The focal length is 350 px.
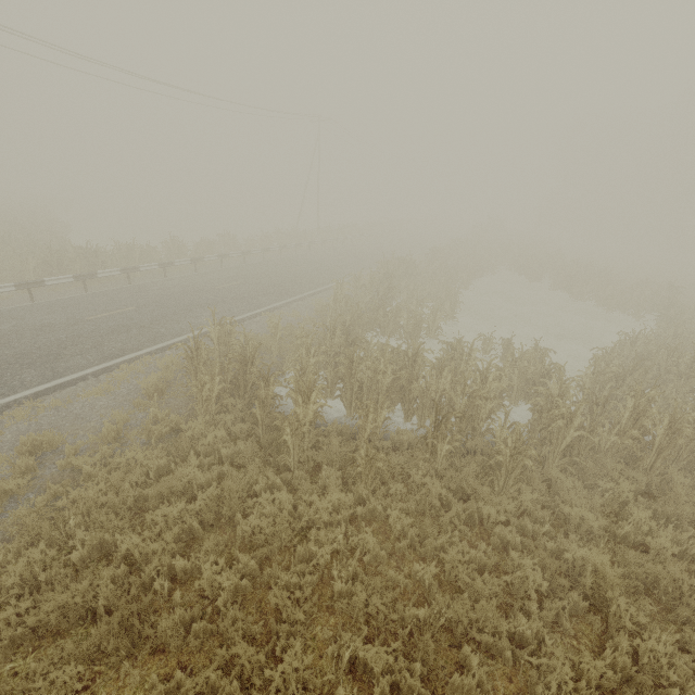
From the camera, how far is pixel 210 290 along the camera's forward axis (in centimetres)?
1662

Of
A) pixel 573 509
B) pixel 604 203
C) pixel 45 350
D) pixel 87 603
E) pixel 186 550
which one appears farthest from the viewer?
pixel 604 203

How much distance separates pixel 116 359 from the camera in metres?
10.0

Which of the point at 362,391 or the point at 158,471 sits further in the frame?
the point at 362,391

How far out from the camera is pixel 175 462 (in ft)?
23.0

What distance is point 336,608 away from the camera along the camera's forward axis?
187 inches

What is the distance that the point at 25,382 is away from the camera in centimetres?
856

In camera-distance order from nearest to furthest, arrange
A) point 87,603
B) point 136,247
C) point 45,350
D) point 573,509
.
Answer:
point 87,603, point 573,509, point 45,350, point 136,247

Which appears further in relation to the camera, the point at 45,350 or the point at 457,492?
the point at 45,350

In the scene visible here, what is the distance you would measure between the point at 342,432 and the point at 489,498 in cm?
328

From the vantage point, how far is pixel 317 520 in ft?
18.4

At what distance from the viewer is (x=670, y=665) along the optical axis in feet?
14.4

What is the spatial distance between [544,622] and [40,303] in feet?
59.5

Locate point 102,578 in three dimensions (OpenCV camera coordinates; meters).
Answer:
(-3.25, 3.07, 4.62)

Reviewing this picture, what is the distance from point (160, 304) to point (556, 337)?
18310mm

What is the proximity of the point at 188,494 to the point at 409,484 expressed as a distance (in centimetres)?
403

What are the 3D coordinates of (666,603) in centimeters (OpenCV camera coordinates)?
(471, 378, 513)

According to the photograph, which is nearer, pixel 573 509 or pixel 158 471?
pixel 573 509

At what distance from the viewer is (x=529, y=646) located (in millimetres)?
4223

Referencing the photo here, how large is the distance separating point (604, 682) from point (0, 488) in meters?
8.90

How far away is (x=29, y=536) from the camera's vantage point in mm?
5016

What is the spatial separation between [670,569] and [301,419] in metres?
6.01

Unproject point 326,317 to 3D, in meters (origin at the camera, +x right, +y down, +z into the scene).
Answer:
(-0.84, -1.19, 13.81)
